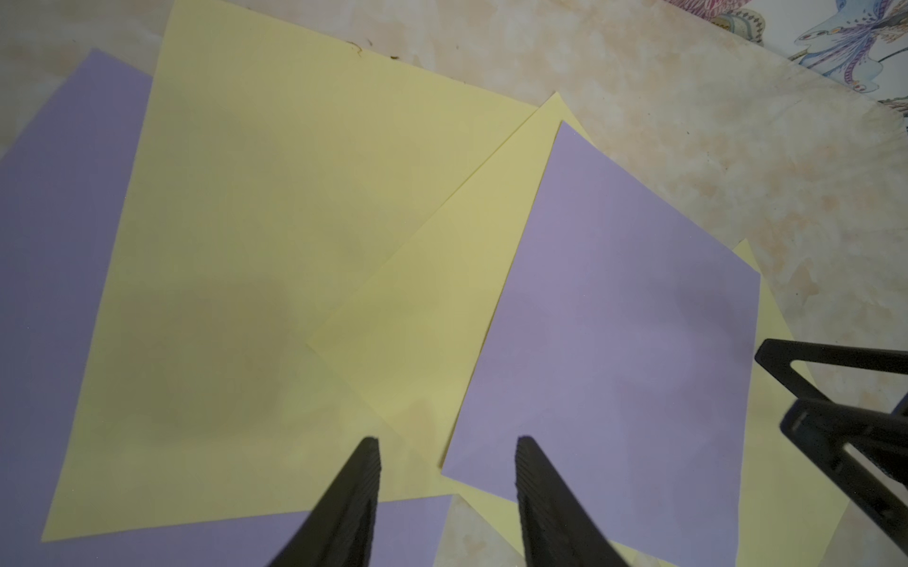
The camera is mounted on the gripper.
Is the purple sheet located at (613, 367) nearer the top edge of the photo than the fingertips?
Yes.
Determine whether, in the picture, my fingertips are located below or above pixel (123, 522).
Above.
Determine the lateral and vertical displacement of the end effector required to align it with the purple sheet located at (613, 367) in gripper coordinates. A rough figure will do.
Right by 94 millimeters and down by 39 millimeters.
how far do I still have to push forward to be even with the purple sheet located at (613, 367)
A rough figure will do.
79 millimeters.
